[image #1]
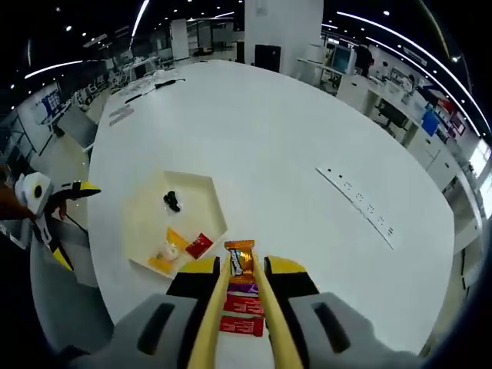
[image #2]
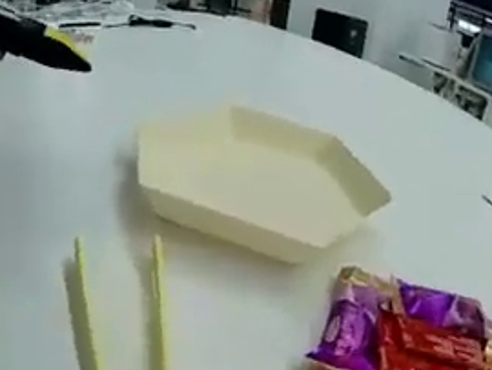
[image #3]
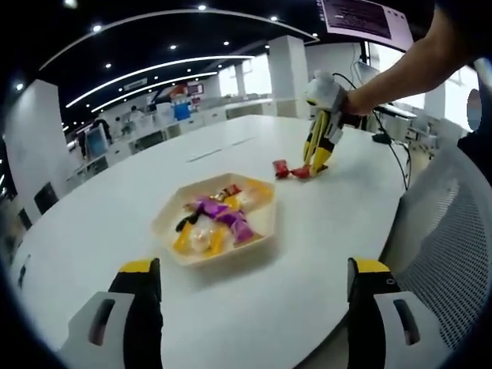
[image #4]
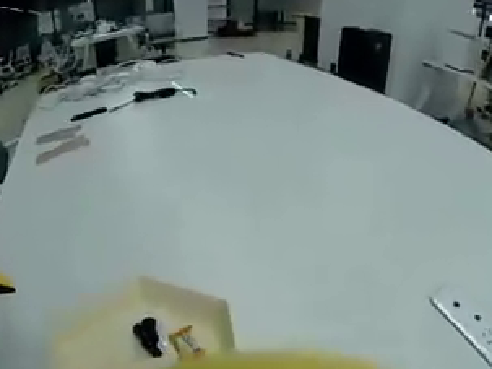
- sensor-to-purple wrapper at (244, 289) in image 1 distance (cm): 20.7
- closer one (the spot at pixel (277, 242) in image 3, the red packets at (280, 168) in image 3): spot at pixel (277, 242) in image 3
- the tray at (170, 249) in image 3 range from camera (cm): 19.8
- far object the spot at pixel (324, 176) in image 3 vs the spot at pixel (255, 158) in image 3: spot at pixel (255, 158) in image 3
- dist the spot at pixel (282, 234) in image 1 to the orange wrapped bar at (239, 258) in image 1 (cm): 17.5
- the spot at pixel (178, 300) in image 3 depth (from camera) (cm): 15.7
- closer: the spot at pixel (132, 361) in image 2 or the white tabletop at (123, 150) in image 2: spot at pixel (132, 361) in image 2
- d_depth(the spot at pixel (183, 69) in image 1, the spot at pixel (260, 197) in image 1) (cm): 80.2
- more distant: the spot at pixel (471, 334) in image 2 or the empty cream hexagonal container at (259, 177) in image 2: empty cream hexagonal container at (259, 177) in image 2
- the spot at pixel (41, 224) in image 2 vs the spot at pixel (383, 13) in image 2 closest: spot at pixel (41, 224) in image 2
